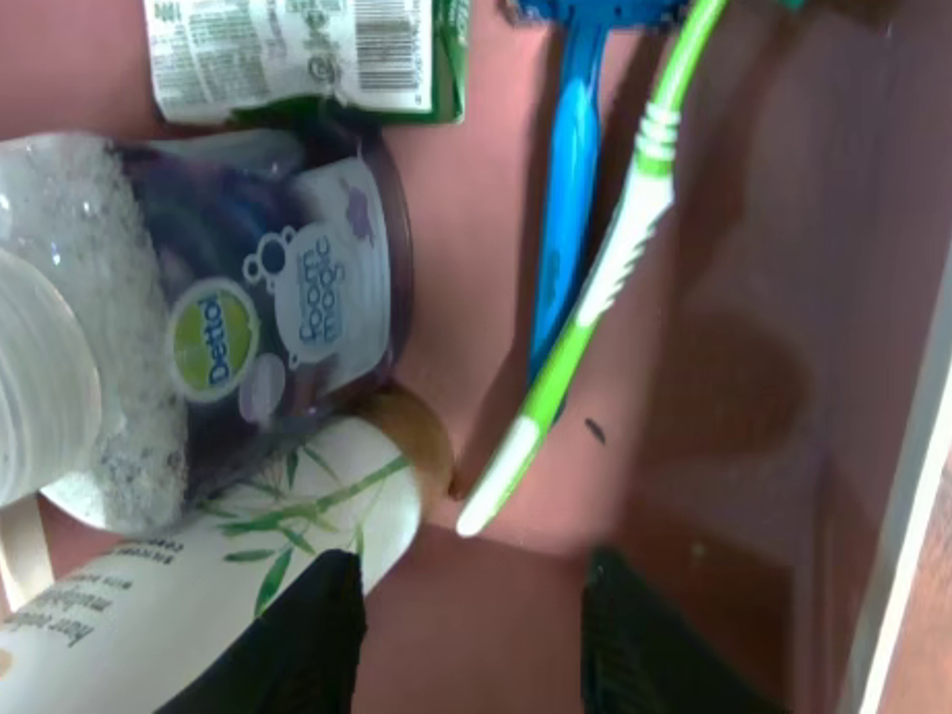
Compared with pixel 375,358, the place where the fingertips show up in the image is lower.
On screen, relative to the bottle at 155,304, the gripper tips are lower.
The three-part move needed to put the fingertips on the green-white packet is 42mm to the left, 67mm up and 107mm forward.
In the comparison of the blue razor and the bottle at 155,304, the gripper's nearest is the bottle.
